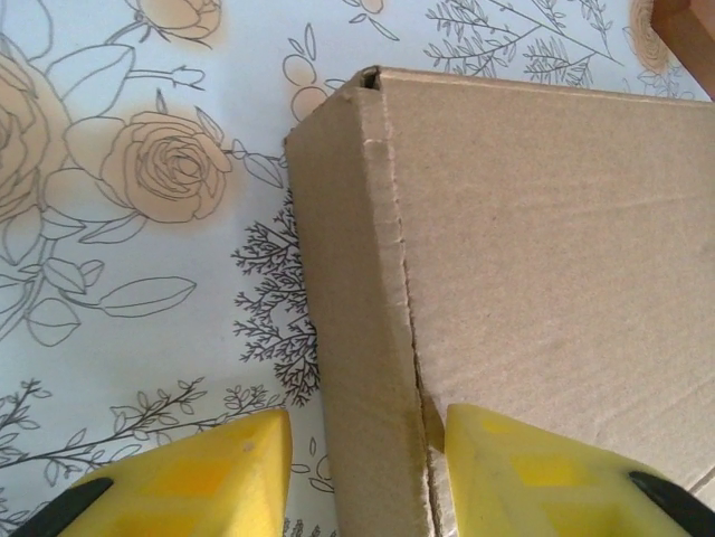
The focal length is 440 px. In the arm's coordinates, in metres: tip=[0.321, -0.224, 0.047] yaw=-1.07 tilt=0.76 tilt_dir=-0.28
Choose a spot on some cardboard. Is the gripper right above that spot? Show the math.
Cardboard: pixel (507, 237)
Where the gripper would land: (369, 428)
Gap right in the image ~ 0.033 m
Gap up in the image ~ 0.041 m
Image right, in the arm's axes = (cos(yaw), sin(yaw)) = (cos(-1.07), sin(-1.07)) = (0.480, -0.877)
Image up, in the arm's axes = (-sin(yaw), cos(yaw)) = (0.877, 0.480)
Move = gap right * image right + gap up * image up = 0.033 * (0.480, -0.877) + 0.041 * (0.877, 0.480) = (0.052, -0.009) m
Goal = tip + move = (0.321, -0.224) + (0.052, -0.009) = (0.373, -0.233) m
Distance to move = sqrt(0.052**2 + (-0.009)**2) = 0.053 m
Lined up (within 0.02 m)? 0.053 >= 0.02, so no
